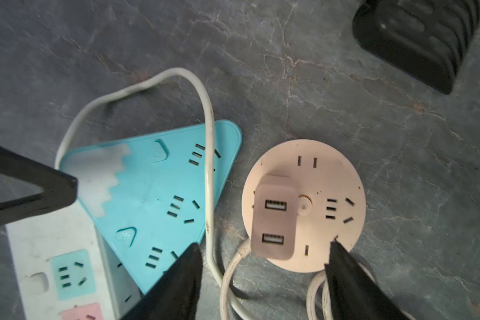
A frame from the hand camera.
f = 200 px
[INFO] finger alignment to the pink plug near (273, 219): right by 0.6 centimeters and up by 0.1 centimeters
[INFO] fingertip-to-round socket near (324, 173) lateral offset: right by 5.0 centimeters
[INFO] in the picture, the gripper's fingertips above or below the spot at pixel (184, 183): below
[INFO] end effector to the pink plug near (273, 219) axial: 2.2 centimeters
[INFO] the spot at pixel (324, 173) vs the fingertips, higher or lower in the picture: higher
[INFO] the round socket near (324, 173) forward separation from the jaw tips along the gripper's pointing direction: 7.2 centimeters
